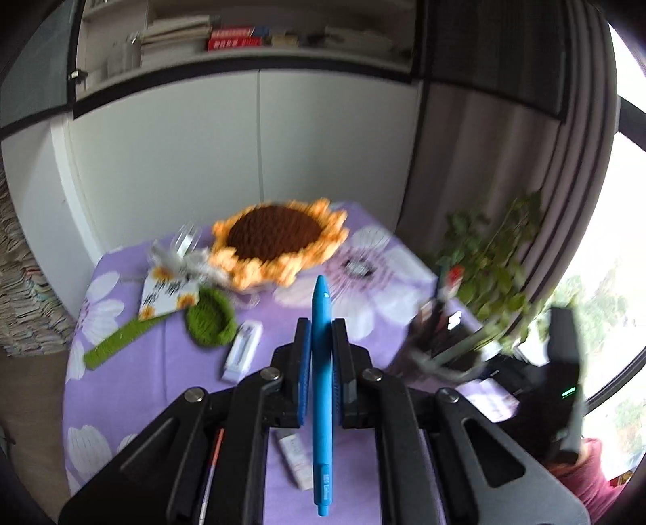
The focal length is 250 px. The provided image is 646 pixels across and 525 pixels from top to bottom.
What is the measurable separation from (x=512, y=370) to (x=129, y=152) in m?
0.807

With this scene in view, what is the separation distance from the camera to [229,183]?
61.5 centimetres

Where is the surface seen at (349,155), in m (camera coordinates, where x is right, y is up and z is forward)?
(0.077, 0.336, 0.716)

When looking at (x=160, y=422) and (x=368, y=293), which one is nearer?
(x=160, y=422)

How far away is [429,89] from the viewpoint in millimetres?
667

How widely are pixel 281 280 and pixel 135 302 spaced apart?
9.42 inches

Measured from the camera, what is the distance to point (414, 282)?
1.203 ft

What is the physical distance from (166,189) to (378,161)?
26.07 inches

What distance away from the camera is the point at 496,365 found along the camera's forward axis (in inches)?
7.50

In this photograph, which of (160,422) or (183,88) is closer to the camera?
(160,422)

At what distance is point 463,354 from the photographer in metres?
0.175

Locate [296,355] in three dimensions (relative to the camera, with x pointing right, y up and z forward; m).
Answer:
(-0.011, -0.036, 0.093)

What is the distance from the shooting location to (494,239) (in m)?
0.574

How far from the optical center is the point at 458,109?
1.996 feet

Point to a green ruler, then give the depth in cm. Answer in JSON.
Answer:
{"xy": [121, 343], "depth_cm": 22.5}

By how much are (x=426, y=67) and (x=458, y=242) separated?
0.589 m

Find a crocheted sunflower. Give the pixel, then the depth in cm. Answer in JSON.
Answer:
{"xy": [279, 242], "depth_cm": 30.8}

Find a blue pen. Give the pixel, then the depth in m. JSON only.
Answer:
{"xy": [322, 388], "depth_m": 0.112}

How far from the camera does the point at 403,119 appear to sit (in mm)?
702

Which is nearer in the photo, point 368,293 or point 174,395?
point 174,395
